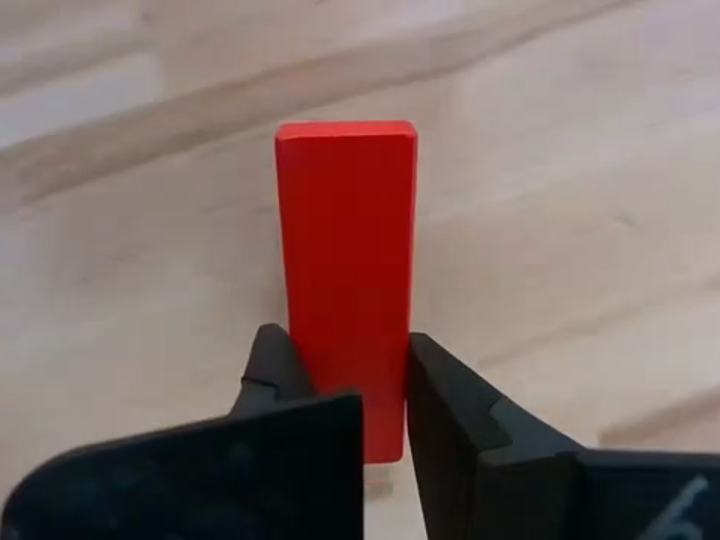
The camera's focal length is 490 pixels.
Does the surface at (458, 420) sit beyond the 5.4 centimeters mark from the camera? Reply YES or NO.
YES.
Estimate the camera's range to the red bar near (344, 257). In cm, please.
9.1 centimeters.
How far from the camera would you say the surface at (143, 165) is in cm?
10.6 centimeters.
